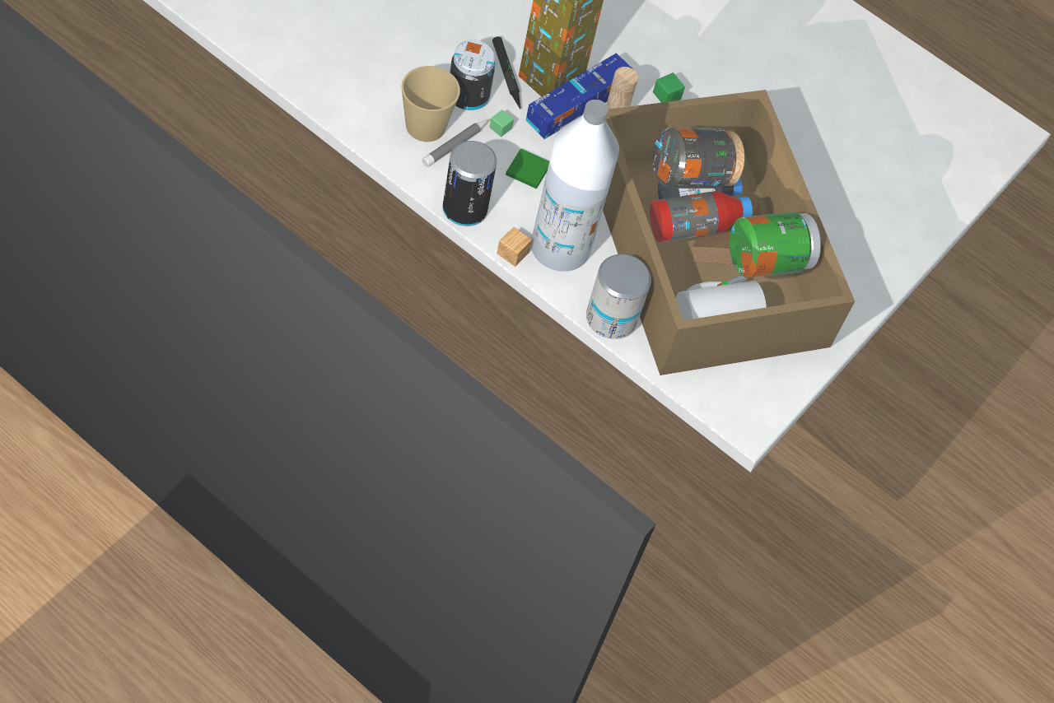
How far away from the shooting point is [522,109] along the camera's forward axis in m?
2.62

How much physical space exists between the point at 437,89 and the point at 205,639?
1.00 meters

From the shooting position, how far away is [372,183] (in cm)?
339.6

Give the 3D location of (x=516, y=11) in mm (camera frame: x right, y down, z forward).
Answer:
(-16, -539, 2723)

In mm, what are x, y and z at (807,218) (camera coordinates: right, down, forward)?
(391, -185, 2396)

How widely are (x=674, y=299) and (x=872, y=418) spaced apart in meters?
1.06

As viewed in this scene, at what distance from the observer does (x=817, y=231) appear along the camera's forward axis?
7.829 ft

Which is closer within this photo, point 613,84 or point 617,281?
point 617,281

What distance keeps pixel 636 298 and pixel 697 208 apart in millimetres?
182

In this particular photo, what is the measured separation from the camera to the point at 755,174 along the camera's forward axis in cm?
259.9

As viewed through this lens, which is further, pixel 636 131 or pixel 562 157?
pixel 636 131

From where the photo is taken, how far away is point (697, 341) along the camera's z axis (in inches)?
92.17

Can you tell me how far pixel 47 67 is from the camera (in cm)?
213.1

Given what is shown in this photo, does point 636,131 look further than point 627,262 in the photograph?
Yes

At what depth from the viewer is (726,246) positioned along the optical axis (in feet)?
7.99

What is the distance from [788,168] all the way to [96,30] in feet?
5.48

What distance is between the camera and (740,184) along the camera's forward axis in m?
2.52

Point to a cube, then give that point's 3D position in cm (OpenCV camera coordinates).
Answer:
(514, 246), at (-1.8, -14.9, 244.0)
